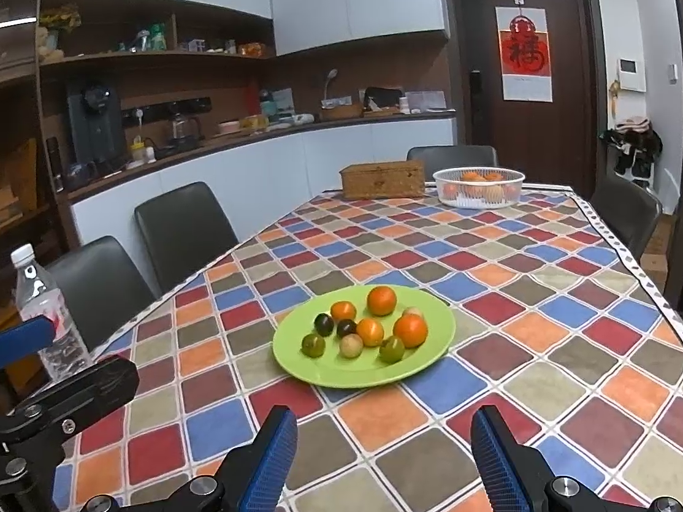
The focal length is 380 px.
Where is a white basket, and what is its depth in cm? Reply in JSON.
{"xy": [499, 193], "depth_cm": 93.6}
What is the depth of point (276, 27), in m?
1.758
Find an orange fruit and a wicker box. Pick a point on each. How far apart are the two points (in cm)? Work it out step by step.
Orange fruit: pixel (379, 298), depth ≈ 49.2 cm
Wicker box: pixel (383, 179), depth ≈ 110.5 cm
Difference in the image plane ≈ 38.2 cm
Depth difference = 110.5 - 49.2 = 61.3 cm
Total distance = sqrt(difference in the image plane^2 + depth difference^2) = sqrt(38.2^2 + 61.3^2) = 72.2 cm
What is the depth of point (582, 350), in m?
0.403
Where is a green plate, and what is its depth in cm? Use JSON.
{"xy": [328, 370], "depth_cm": 40.1}
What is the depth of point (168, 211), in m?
1.116
